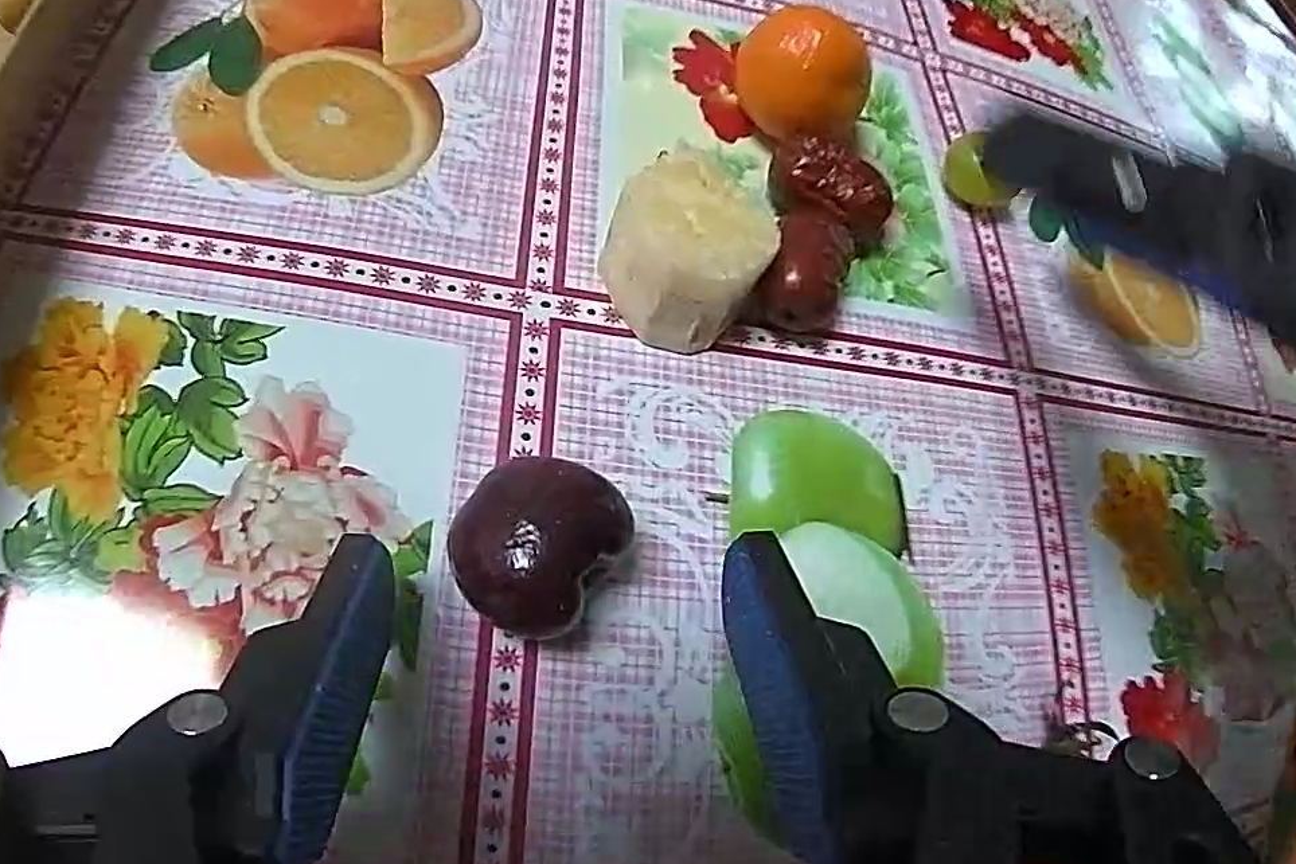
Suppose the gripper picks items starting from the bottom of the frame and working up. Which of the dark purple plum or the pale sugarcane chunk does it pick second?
the pale sugarcane chunk
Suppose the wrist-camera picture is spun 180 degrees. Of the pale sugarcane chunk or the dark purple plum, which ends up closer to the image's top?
the dark purple plum
